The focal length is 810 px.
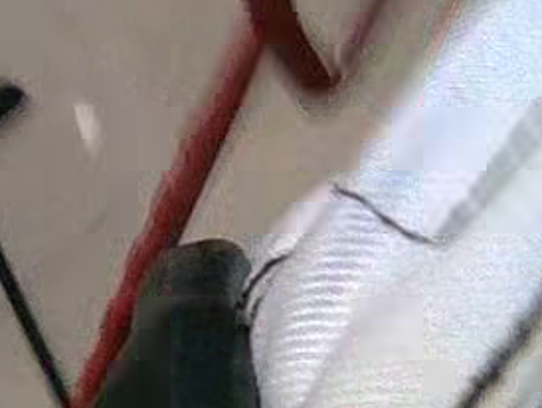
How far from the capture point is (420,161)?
0.244 ft

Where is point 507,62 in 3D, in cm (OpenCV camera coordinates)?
(2.1, -1.3, 7.6)

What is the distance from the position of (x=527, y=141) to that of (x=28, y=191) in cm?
89.7

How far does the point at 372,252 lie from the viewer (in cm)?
7.1

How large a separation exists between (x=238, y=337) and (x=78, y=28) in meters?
0.943

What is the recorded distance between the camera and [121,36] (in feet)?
3.078

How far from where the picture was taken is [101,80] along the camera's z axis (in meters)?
0.930

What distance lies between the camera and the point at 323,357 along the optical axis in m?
0.067

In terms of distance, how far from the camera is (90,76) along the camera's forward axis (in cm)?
93.5

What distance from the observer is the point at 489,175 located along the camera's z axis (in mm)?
70

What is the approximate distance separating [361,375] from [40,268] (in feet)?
2.840

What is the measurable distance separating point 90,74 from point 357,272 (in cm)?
90.7

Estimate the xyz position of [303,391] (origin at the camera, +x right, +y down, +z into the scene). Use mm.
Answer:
(2, 15, 66)

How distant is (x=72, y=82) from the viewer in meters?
0.938

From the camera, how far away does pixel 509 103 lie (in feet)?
0.241

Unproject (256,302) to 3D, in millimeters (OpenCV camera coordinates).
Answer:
(-2, 9, 76)

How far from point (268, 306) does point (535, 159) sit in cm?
2.6
